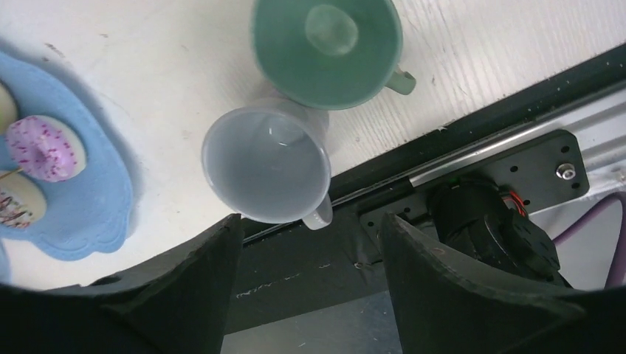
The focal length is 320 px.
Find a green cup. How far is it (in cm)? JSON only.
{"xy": [327, 43], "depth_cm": 24.9}
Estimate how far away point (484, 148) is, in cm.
28.3
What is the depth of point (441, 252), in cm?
9.6
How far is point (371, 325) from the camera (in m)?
0.419
